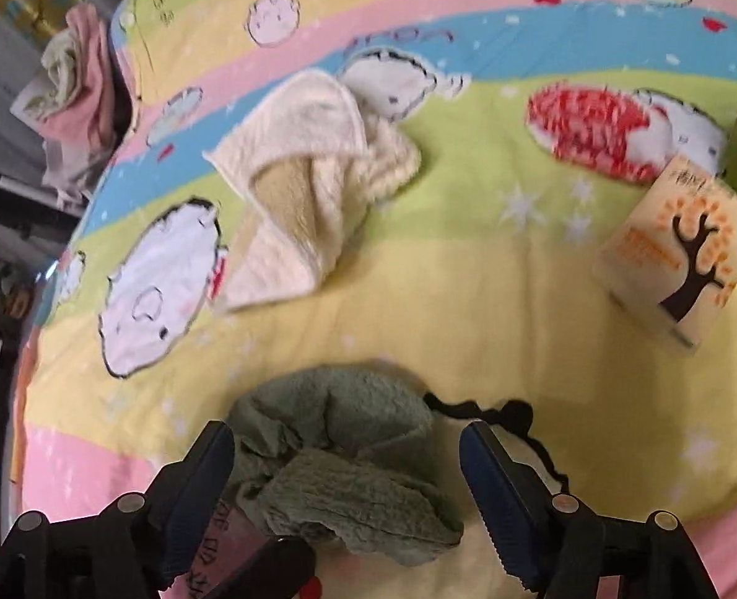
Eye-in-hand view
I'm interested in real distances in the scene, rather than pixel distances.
Between the spot at pixel [381, 464] and the spot at pixel [668, 360], what's the distance? -> approx. 11.2 cm
At what distance from the camera does the spot at pixel [86, 199] appear? -> approx. 56.0 cm
I want to know how far the spot at pixel [381, 464] is from the camera. -> approx. 11.6 cm
How far does the camera sit from the spot at pixel [252, 397]? -> approx. 14.9 cm
At what distance from the camera does the spot at pixel [668, 360] appear? -> approx. 10.8 cm
Could you estimate how far the spot at pixel [645, 347] is from the camera? -> approx. 11.4 cm
Estimate the distance that separates the spot at pixel [645, 347] and the spot at pixel [181, 274]. -> approx. 27.0 cm
